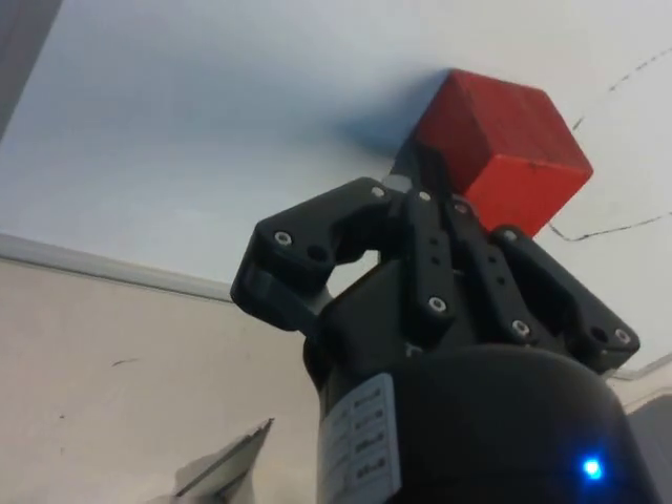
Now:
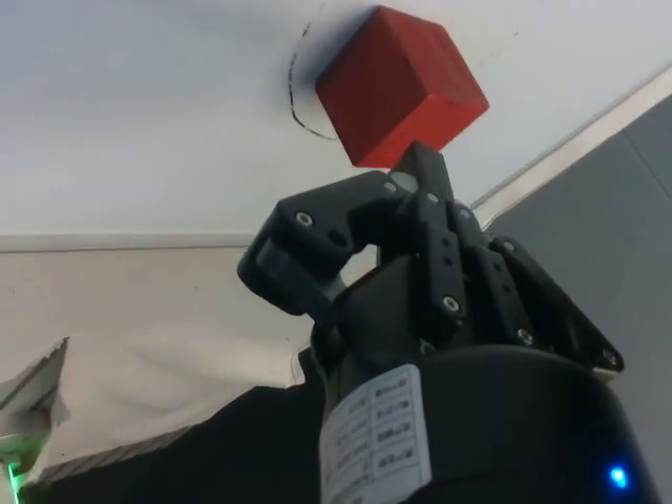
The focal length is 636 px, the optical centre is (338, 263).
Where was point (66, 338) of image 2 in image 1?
[271, 419]
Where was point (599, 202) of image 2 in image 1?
out of view
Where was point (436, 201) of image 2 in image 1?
moved
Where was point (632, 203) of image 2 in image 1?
out of view
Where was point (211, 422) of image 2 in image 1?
out of view
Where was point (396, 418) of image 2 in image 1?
moved
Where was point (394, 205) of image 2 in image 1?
moved
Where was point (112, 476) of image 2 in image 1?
out of view
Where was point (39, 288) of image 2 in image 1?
[271, 357]
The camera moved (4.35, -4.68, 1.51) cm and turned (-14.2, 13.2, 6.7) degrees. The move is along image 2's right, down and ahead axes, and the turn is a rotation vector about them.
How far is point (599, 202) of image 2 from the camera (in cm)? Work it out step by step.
In image 1: out of view, so can't triangulate
Depth ≈ 81.1 cm
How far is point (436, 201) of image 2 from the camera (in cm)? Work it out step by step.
In image 1: it moved, so can't triangulate
Depth ≈ 19.6 cm
